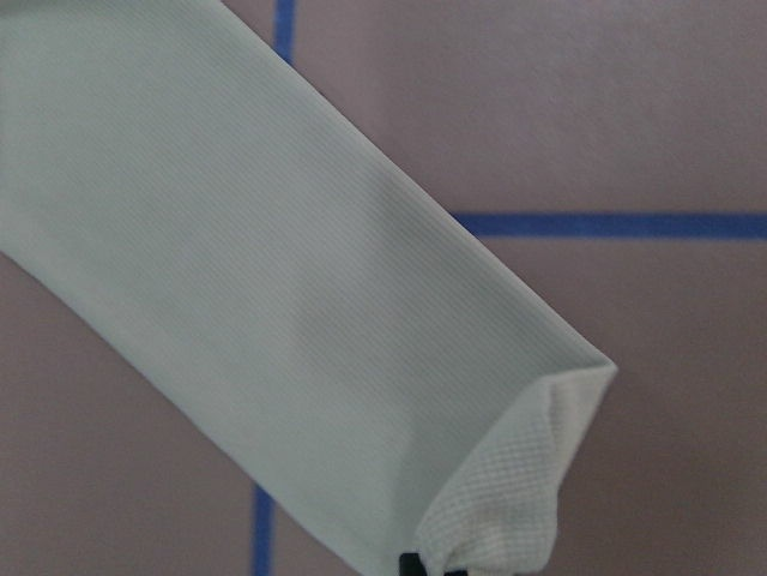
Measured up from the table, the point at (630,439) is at 0.0 in.
